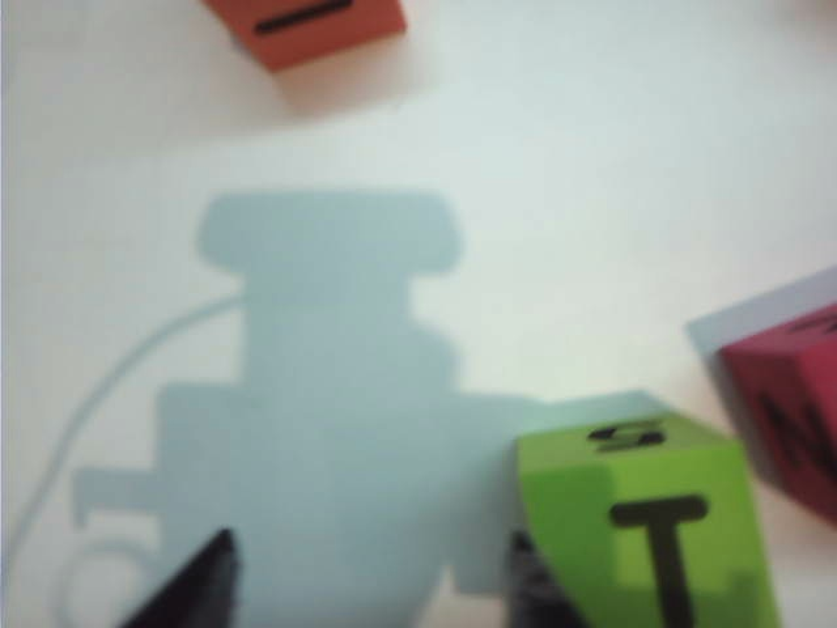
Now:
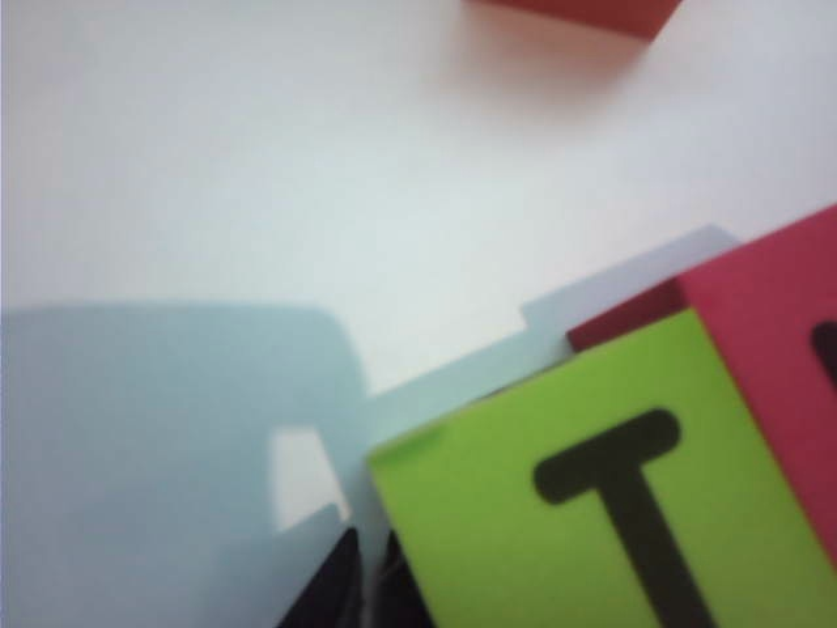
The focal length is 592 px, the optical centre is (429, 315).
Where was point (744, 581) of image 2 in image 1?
out of view
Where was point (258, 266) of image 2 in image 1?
[637, 128]
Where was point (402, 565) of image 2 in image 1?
on the gripper
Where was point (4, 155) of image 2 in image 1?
[480, 20]
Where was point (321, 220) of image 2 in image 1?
[690, 102]
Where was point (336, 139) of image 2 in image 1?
[716, 41]
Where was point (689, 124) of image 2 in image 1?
out of view
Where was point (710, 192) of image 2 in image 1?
out of view
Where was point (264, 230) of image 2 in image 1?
[647, 103]
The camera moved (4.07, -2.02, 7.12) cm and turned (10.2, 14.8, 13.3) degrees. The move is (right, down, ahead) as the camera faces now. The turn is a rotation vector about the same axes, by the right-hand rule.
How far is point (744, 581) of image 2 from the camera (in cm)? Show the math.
Match in image 1: out of view, so can't triangulate
Estimated depth ≈ 7.3 cm
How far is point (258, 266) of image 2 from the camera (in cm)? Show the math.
Match in image 1: (637, 128)
Lens distortion: small
Without the rotation = (637, 128) rotated by (-10.2, -14.8, -13.3) degrees = (440, 222)
Shift in x = 440 − 258 = 182 px
Pixels from centre = 440 − 429 = 11 px
Depth = (focal length × move right − pixels from centre × move ahead) ÷ shift = (592 × 4.07 − 11 × 7.12) ÷ 182 = (2409.44 − 78.32) ÷ 182 = 2331.12 ÷ 182 = 12.8 cm
